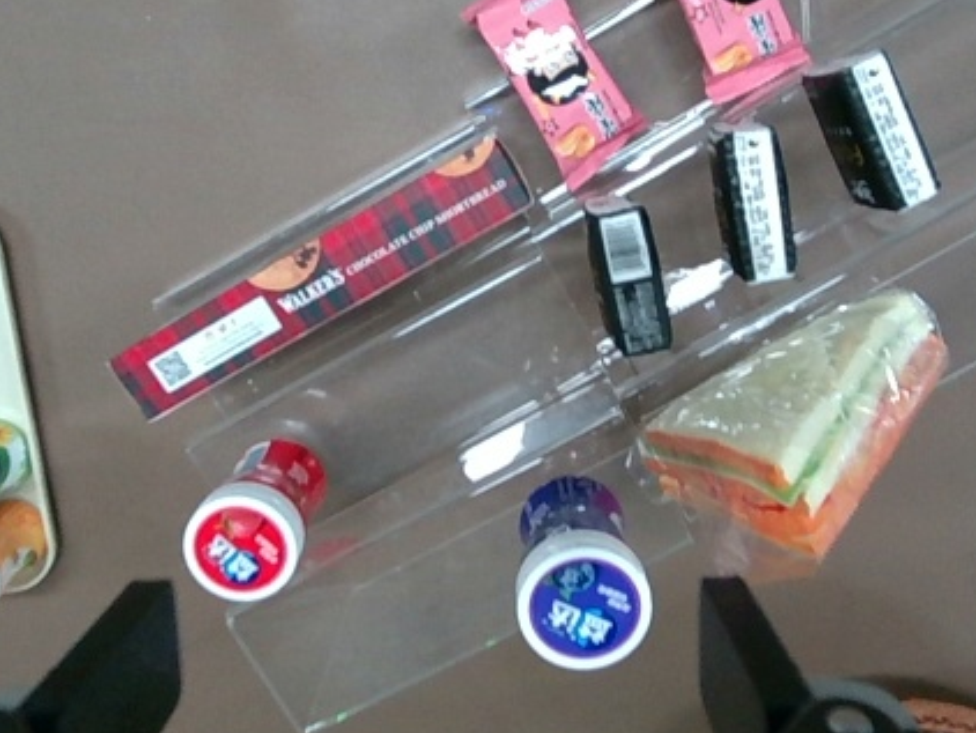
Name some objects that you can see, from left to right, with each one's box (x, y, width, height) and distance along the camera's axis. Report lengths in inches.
1. red plaid cookie box: [109, 136, 423, 285], 18.1 in
2. white bottle red cap: [183, 481, 122, 123], 16.7 in
3. small black box: [585, 197, 88, 159], 16.7 in
4. wrapped sandwich: [641, 289, 305, 268], 13.0 in
5. small black box: [710, 123, 86, 161], 16.6 in
6. small black box: [803, 51, 136, 159], 16.2 in

